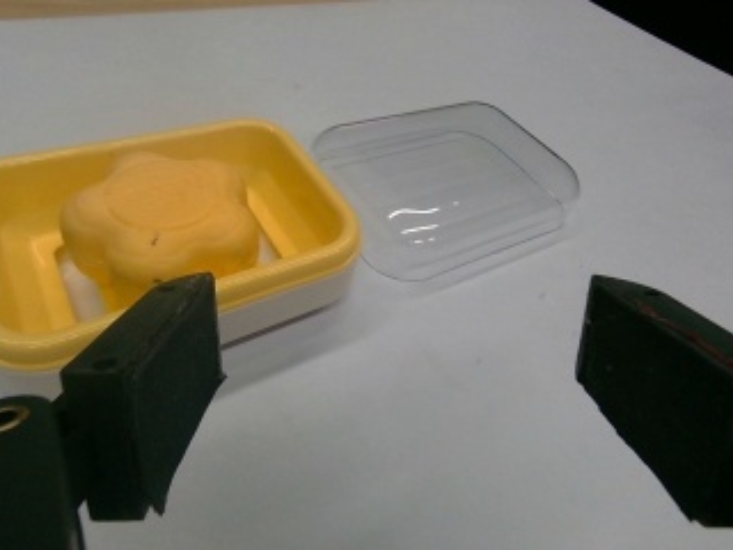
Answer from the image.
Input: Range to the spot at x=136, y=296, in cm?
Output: 15cm.
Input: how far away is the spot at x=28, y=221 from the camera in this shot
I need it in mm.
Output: 185mm.
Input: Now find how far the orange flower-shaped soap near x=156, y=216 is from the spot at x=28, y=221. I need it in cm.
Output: 7cm.
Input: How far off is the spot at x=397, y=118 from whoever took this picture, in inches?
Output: 12in.
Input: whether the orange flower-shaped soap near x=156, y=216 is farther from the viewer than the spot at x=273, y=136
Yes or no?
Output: No.
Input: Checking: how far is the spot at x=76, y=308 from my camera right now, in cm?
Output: 17cm.
